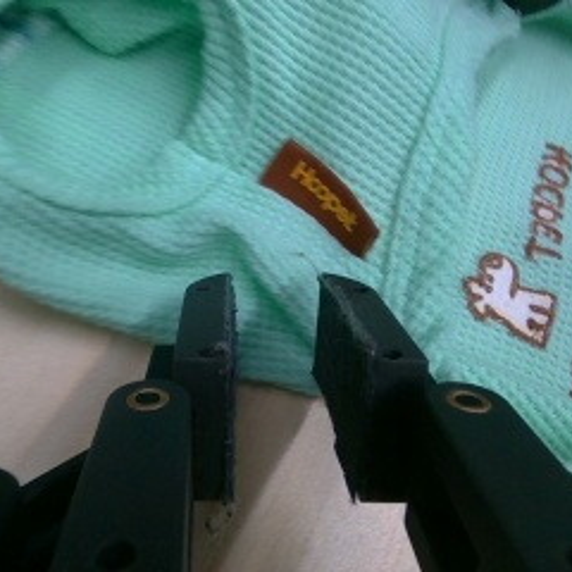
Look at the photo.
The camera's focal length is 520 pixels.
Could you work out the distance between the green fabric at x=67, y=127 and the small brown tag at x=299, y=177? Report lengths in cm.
Approx. 5.0 centimetres.

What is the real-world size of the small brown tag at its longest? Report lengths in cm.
Approx. 2.6 centimetres.

